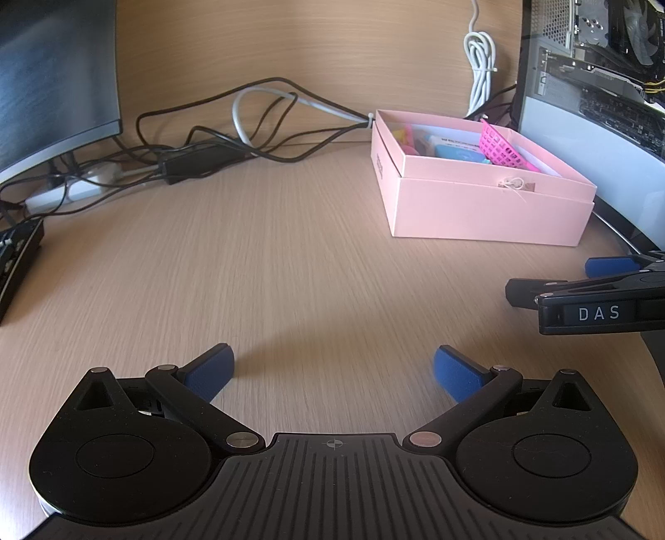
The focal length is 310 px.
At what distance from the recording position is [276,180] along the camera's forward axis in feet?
1.066

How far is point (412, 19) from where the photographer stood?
1.064ft

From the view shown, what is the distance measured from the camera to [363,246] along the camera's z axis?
0.750 ft

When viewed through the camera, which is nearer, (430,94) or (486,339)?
(486,339)

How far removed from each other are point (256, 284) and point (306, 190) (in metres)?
0.143

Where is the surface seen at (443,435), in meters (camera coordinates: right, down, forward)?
(0.025, 0.038, 0.061)

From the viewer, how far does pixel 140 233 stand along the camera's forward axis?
0.247 m

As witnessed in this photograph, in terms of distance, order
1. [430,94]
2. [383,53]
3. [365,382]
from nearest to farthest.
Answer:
[365,382], [383,53], [430,94]

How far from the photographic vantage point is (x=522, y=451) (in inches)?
1.92

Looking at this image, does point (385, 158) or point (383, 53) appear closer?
point (385, 158)

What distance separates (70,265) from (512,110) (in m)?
0.595

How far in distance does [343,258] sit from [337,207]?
7.5 centimetres

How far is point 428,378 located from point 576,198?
0.215m

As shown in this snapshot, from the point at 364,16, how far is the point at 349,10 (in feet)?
0.076

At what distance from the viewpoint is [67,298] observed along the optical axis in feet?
0.581

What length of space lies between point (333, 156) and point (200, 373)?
34.1cm

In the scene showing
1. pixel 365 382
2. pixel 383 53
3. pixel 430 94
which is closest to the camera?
pixel 365 382

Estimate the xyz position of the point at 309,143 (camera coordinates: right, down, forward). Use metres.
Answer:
(-0.036, -0.190, 0.427)

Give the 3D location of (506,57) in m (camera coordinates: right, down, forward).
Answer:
(0.292, -0.363, 0.363)

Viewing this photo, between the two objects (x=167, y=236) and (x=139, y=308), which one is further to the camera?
(x=167, y=236)

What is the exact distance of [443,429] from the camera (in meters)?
0.064

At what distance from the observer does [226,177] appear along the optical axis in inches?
13.25

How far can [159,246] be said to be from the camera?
9.08 inches
